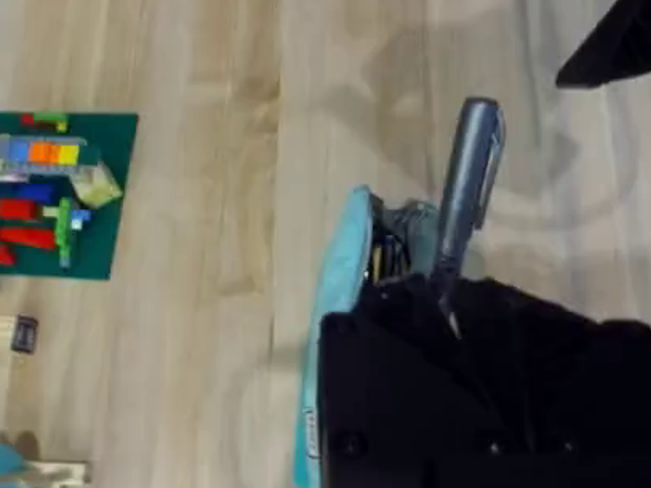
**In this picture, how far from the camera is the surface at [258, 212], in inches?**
About 20.0 inches.

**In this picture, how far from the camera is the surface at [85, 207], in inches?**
About 20.0 inches.

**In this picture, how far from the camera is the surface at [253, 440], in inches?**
About 17.9 inches.

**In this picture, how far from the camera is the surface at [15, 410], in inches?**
About 19.0 inches.

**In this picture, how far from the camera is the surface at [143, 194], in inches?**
About 20.6 inches.

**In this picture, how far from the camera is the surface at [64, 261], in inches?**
About 19.6 inches.

